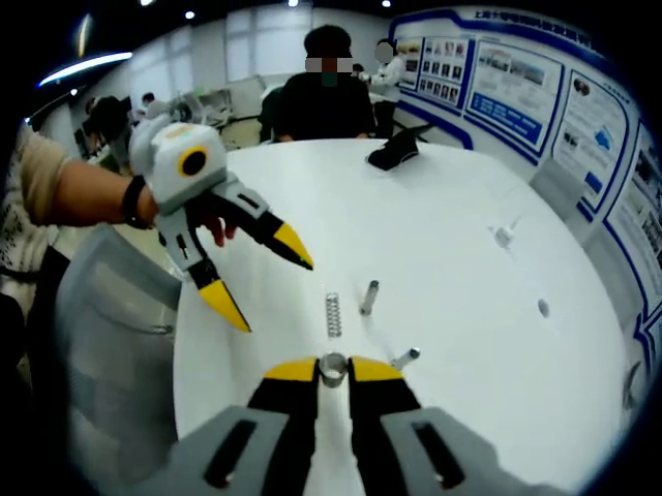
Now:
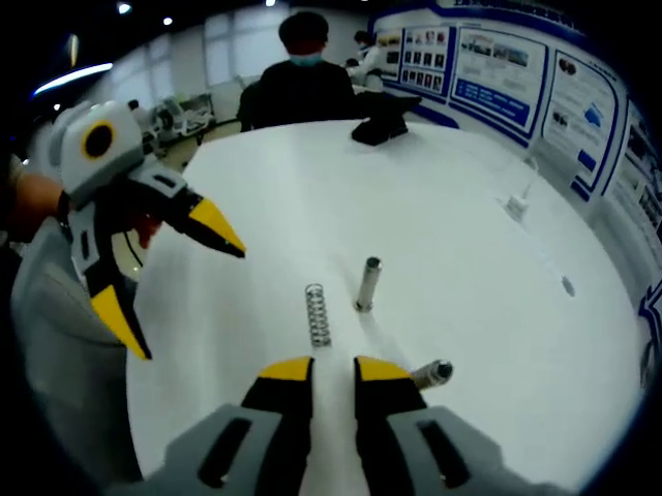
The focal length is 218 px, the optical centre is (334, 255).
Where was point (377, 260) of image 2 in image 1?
[377, 282]
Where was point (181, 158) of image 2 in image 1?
hidden
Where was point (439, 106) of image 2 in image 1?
[454, 118]
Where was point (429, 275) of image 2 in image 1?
[418, 291]
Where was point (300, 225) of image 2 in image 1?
[322, 245]
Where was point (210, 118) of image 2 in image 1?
[229, 115]
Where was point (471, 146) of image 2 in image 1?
[477, 169]
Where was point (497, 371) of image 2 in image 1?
[462, 369]
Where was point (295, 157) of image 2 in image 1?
[317, 178]
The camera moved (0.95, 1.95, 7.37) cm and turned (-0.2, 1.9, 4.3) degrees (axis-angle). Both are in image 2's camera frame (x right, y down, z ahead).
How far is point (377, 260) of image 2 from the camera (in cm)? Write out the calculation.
Same point in image 1: (377, 282)
Lens distortion: small
With the camera's turn undone = (377, 282) rotated by (0.2, -1.9, -4.3) degrees = (371, 278)
Disparity in y = 278 - 260 = 18 px
Pixels from centre = 278 - 255 = 23 px
Depth = (focal length × move down - pixels from centre × move ahead) / disparity = (218 × 1.95 - 23 × 7.37) / 18 = (425.1 - 169.51) / 18 = 255.59 / 18 = 14.2 cm
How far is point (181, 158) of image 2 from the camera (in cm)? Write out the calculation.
Same point in image 1: hidden, so can't triangulate
Estimated depth ≈ 234.6 cm
